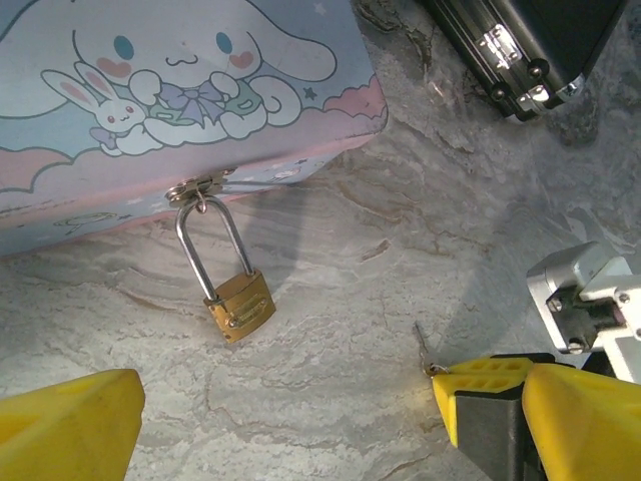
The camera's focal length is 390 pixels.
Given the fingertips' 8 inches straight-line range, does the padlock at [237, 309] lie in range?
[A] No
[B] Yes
[B] Yes
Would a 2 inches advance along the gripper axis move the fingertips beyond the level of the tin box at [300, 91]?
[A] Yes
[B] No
[B] No
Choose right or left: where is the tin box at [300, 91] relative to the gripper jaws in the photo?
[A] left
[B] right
[A] left
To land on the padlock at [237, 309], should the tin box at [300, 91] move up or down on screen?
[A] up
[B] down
[B] down
